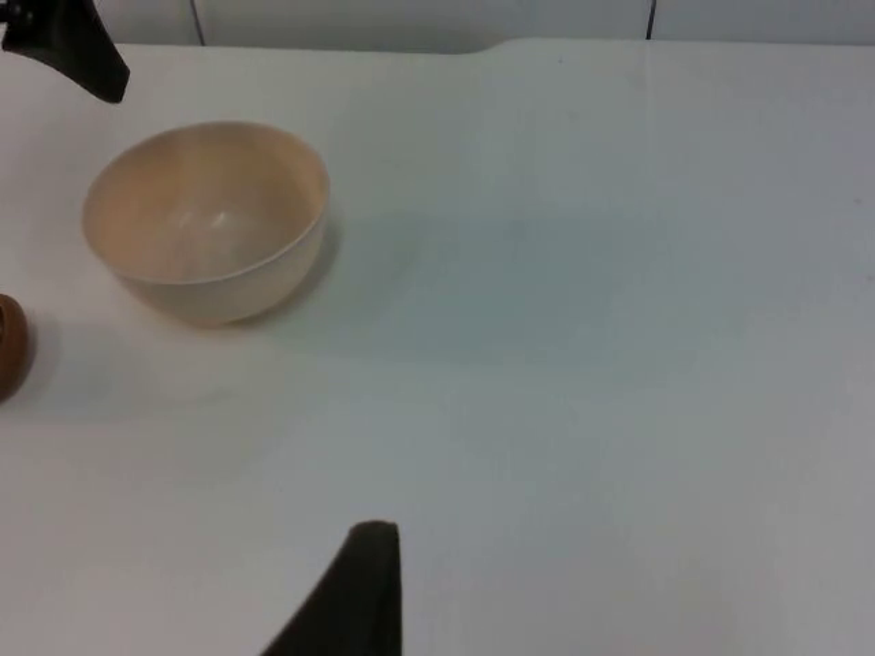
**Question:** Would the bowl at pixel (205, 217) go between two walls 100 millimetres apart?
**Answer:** Nope

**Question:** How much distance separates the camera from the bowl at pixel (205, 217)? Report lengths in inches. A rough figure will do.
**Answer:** 22 inches

